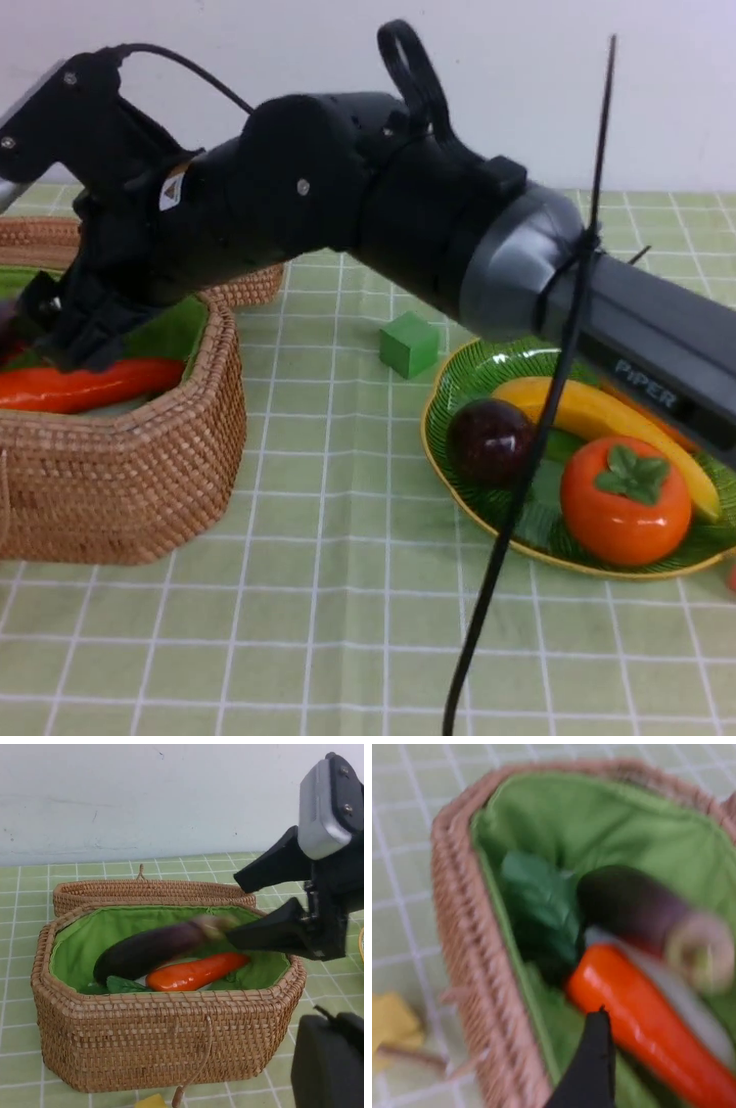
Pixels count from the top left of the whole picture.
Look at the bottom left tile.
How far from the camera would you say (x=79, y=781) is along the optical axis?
738mm

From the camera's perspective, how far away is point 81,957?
0.517 metres

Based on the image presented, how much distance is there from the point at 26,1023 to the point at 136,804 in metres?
0.434

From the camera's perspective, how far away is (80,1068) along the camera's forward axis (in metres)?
0.423

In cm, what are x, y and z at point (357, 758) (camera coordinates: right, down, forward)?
(31.0, -29.7, 84.0)

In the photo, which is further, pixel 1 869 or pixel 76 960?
pixel 1 869

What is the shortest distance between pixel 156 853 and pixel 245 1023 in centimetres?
50.9

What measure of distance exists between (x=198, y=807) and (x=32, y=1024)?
0.492 metres

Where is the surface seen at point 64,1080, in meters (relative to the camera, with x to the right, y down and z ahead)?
(-0.118, 0.155, 0.452)

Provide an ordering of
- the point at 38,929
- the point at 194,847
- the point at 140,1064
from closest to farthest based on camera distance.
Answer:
the point at 140,1064 → the point at 38,929 → the point at 194,847

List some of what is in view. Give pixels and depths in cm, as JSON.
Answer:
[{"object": "red-orange pepper", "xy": [196, 971], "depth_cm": 51.4}, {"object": "wicker basket", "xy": [168, 1042], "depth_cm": 41.5}, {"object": "dark purple eggplant", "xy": [148, 948], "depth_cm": 48.8}]

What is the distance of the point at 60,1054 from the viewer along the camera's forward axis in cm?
42.8

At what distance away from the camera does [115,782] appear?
0.757 metres

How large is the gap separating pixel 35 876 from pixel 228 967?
0.424 meters

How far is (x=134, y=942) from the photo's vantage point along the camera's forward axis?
494 millimetres

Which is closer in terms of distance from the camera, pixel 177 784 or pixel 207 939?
pixel 207 939

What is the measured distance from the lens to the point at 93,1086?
1.464 ft

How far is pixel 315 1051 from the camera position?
0.330ft
